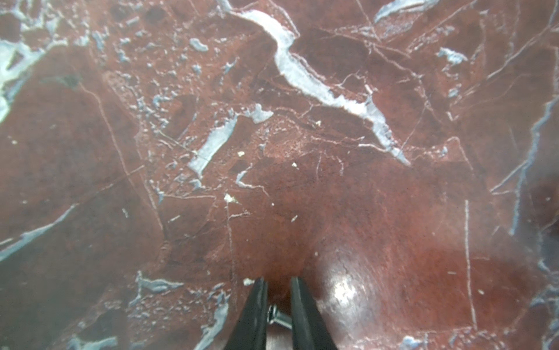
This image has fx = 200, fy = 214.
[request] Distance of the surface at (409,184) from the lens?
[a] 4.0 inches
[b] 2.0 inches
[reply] a
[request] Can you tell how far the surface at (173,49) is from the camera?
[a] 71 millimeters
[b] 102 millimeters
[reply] b
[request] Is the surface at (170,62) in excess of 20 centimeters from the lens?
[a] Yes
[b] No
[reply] b
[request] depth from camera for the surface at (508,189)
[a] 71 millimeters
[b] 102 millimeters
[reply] b
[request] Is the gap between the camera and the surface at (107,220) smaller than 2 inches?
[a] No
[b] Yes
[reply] a
